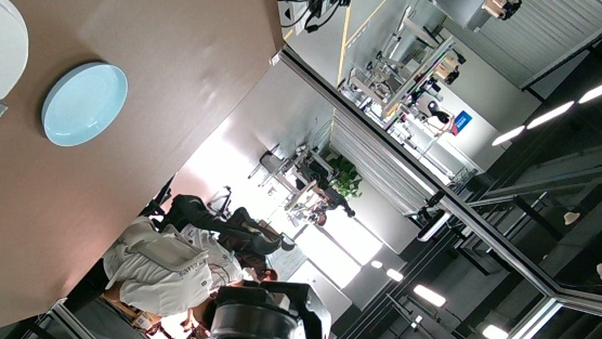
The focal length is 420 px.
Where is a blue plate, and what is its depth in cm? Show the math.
Location: (86, 101)
Opposite edges: (49, 137), (118, 68)
Size in the image = √((118 - 49)² + (137 - 68)²) = 98 px
True size ≈ 18.5 cm
Distance from the camera = focal length · true size / size in the image = 420 · 18.5 / 98 = 79.3 cm
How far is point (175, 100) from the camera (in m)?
1.103
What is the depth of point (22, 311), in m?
1.308
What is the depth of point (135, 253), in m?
2.354
